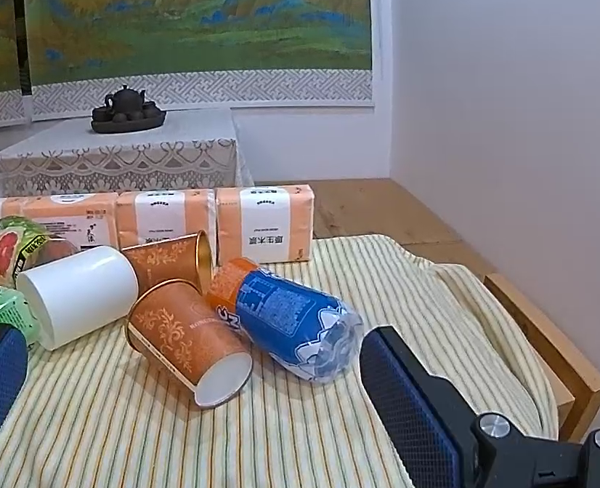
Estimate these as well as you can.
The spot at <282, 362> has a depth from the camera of 340 millimeters.
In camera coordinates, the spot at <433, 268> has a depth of 584 millimeters.
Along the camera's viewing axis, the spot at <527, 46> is 949 millimeters out.
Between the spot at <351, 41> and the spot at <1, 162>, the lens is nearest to the spot at <1, 162>.
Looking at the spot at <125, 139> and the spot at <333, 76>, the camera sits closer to the spot at <125, 139>.
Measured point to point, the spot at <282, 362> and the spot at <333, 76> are 1680 millimeters apart.
